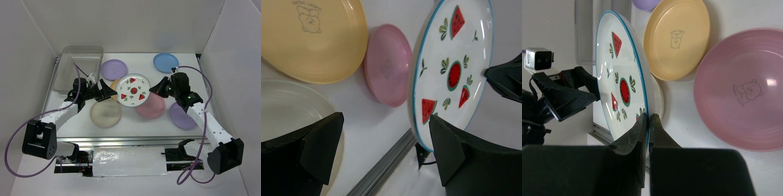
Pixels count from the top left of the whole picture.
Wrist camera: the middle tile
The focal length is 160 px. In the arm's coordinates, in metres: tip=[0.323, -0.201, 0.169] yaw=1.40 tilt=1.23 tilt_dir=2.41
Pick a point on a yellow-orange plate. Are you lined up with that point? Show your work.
Yellow-orange plate: pixel (314, 41)
Going straight down, the gripper lands at: (302, 112)
Gap right in the picture ≈ 0.012 m
Gap up in the picture ≈ 0.110 m
Picture right, in the arm's axes = (cos(yaw), sin(yaw)) = (cos(1.40), sin(1.40)) = (0.170, 0.985)
Picture up, in the arm's axes = (-sin(yaw), cos(yaw)) = (-0.985, 0.170)
Move = gap right * picture right + gap up * picture up = 0.012 * (0.170, 0.985) + 0.110 * (-0.985, 0.170) = (-0.106, 0.031) m
Target = tip + move = (0.323, -0.201) + (-0.106, 0.031) = (0.217, -0.170) m
Length of the move = sqrt((-0.106)^2 + 0.031^2) = 0.110 m
Lined up (within 0.02 m)? 0.110 >= 0.02, so no
